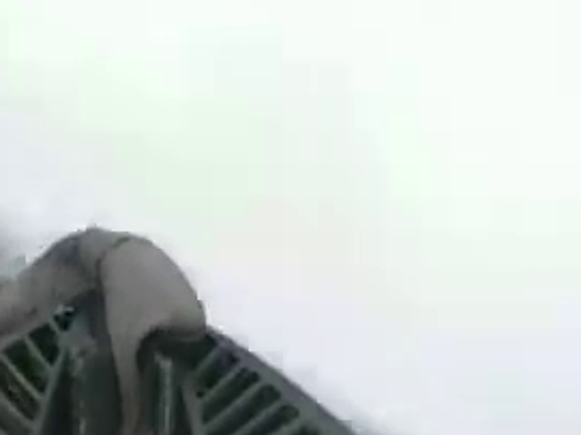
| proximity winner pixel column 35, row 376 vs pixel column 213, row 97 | Pixel column 35, row 376. |
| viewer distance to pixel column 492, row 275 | 22.7 inches. |
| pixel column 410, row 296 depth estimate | 23.5 inches. |
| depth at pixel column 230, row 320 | 24.4 inches. |
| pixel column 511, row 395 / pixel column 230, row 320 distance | 7.4 inches. |
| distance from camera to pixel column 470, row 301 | 23.4 inches. |
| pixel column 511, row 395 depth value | 25.5 inches. |
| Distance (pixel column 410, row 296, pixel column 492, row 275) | 2.0 inches. |
